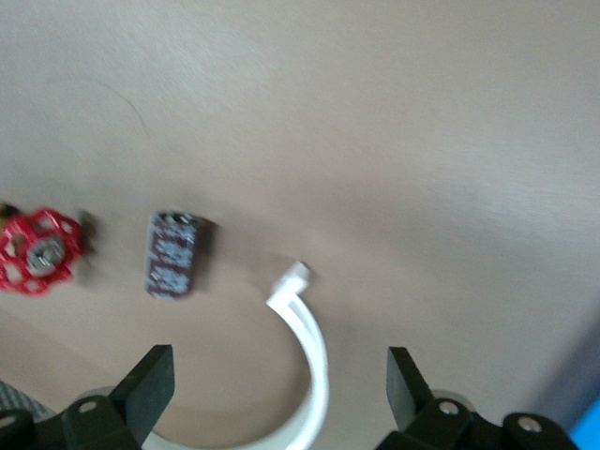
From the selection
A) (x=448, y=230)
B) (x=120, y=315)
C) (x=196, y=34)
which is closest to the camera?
(x=196, y=34)

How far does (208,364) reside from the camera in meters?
0.254

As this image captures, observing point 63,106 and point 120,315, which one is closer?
point 63,106

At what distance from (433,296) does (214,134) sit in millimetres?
172

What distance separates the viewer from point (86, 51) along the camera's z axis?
20.6 centimetres

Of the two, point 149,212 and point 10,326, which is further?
point 10,326

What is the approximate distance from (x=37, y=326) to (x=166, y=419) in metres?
0.112

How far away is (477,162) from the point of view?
215mm

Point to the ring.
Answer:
(314, 360)

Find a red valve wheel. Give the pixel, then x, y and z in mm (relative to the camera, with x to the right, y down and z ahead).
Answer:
[37,251], at (-145, 12, 197)

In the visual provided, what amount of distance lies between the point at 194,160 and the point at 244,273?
77mm

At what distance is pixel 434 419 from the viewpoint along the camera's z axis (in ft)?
0.326

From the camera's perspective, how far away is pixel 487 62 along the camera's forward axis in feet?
0.661

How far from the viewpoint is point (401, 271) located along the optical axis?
0.232 meters

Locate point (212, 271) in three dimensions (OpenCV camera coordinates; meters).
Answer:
(-0.059, 0.027, 0.236)

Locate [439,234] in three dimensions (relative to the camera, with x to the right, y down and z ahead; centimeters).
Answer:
(8.5, 0.4, 22.6)

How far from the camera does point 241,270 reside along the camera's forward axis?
23.5 cm

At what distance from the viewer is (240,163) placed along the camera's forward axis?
0.218m

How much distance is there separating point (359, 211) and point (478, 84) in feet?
0.321

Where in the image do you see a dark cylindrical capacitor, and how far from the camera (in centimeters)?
(175, 254), 20.4 centimeters
